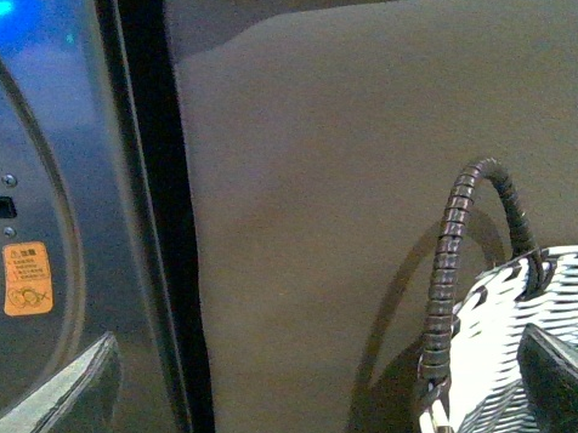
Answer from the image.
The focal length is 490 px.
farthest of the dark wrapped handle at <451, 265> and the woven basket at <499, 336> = woven basket
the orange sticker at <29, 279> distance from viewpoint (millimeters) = 318
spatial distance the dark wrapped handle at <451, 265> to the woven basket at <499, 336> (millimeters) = 130
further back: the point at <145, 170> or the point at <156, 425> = point at <156, 425>
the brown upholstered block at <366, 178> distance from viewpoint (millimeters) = 301
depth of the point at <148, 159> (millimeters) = 304
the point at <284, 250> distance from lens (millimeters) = 324
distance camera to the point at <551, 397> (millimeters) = 89
